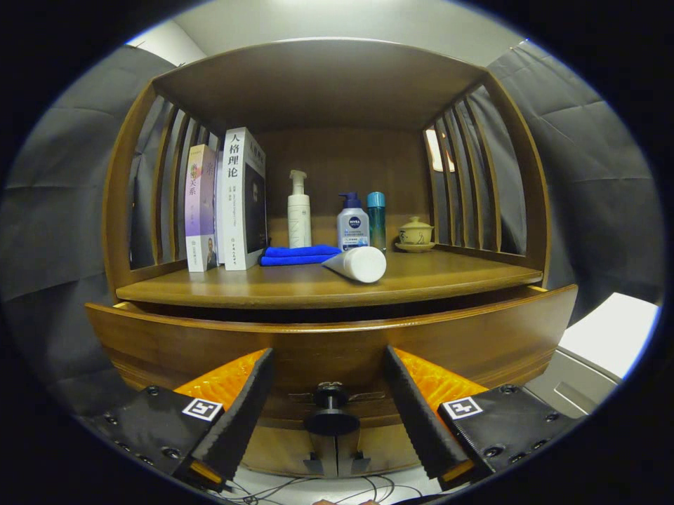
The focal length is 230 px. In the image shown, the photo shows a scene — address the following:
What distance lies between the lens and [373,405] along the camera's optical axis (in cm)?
13.8

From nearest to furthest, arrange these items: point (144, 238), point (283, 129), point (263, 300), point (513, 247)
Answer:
1. point (263, 300)
2. point (283, 129)
3. point (144, 238)
4. point (513, 247)

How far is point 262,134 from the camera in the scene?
1.624 feet

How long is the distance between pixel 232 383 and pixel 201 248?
11.08 inches

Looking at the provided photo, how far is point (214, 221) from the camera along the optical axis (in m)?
0.345

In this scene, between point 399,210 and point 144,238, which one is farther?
point 144,238

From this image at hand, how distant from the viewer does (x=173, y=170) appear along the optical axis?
0.300 metres

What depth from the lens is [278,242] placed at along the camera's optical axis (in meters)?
0.514

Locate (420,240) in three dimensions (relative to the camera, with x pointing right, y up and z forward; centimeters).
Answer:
(17.0, 2.8, 44.8)

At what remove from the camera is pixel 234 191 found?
0.311 metres

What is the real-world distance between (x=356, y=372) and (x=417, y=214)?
1.596ft

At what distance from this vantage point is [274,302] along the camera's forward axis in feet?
0.615

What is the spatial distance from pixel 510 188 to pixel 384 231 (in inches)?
34.62

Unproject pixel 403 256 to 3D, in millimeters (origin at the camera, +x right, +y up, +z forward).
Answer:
(123, -8, 416)

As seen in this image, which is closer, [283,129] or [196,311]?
[196,311]

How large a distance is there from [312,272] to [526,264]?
29.9 cm

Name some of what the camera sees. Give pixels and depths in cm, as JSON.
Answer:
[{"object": "folded blue cloth", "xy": [297, 252], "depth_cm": 36.9}, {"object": "wooden countertop", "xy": [439, 277], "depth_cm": 23.4}, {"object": "white tube", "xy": [357, 264], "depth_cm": 21.7}, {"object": "lidded cup", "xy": [415, 232], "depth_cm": 44.8}]

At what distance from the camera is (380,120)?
467 mm
